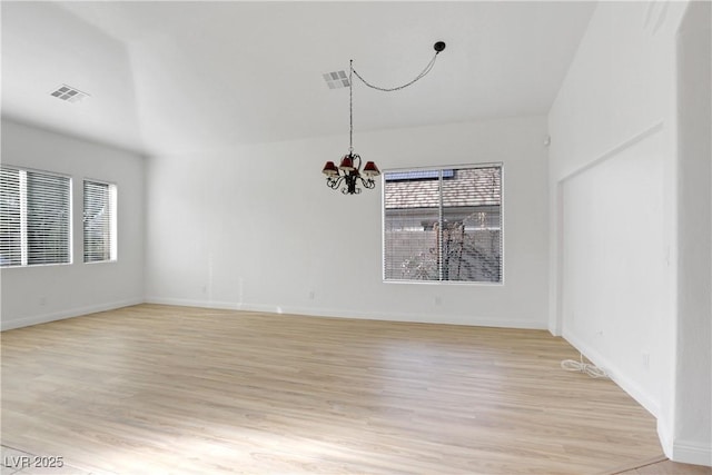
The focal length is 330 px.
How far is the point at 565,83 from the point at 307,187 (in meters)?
3.95

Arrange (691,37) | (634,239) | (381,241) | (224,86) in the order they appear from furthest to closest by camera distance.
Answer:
(381,241), (224,86), (634,239), (691,37)

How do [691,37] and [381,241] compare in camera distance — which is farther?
[381,241]

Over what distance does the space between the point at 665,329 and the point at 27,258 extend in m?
7.56

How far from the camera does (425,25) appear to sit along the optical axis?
134 inches

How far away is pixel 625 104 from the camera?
101 inches

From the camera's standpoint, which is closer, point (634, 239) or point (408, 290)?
point (634, 239)

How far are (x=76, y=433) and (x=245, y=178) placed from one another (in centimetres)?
462

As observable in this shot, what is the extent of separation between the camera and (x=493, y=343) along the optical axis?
13.3ft

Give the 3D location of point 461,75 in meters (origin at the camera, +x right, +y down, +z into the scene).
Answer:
(1.30, -2.01, 4.03)

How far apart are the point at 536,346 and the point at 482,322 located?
1.01 meters

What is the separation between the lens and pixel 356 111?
16.0 ft

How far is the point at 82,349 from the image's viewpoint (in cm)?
387

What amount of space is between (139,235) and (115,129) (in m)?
2.23

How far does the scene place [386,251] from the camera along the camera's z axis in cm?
540

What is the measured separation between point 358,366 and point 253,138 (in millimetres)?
4395

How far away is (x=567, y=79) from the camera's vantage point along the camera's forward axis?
3846 mm

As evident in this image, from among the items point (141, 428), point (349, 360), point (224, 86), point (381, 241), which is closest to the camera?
point (141, 428)

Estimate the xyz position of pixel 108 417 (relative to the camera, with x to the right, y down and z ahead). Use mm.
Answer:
(-1810, 1318, 2379)

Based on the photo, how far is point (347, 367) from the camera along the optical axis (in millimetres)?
3330

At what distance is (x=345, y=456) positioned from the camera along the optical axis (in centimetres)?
194

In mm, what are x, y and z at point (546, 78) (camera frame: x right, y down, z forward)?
(2329, -1942, 3971)

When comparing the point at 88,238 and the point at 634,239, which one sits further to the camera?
the point at 88,238
